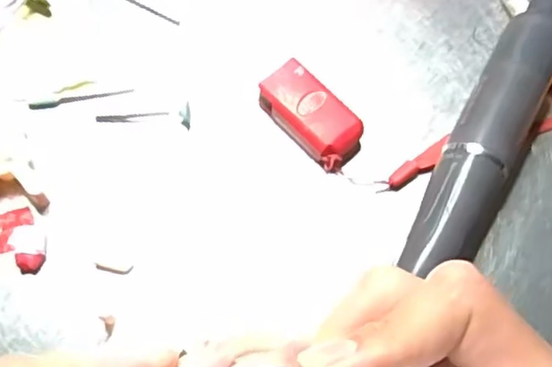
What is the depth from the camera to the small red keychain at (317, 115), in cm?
26.2
